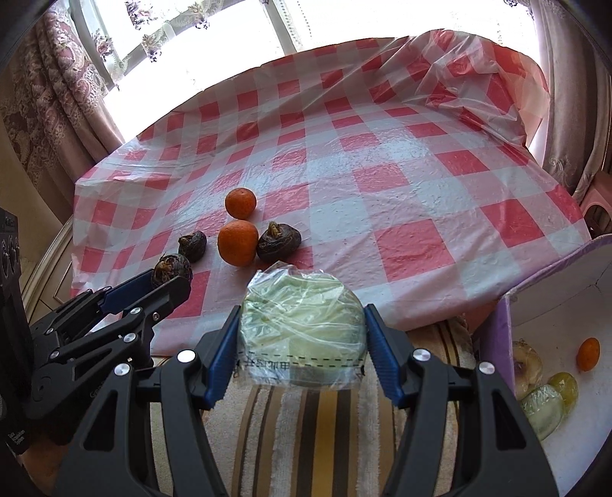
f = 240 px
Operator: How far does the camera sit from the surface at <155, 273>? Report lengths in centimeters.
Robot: Approximately 15.0 centimeters.
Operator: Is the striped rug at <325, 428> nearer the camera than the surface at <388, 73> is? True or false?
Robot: True.
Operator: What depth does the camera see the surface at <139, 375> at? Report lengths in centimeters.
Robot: Approximately 6.3 centimeters.
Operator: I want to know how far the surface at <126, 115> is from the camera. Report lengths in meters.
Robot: Approximately 0.555 meters.
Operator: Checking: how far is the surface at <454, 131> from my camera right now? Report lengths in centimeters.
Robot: Approximately 28.1 centimeters.
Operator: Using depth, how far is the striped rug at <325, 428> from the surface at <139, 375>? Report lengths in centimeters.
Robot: Approximately 9.9 centimeters.
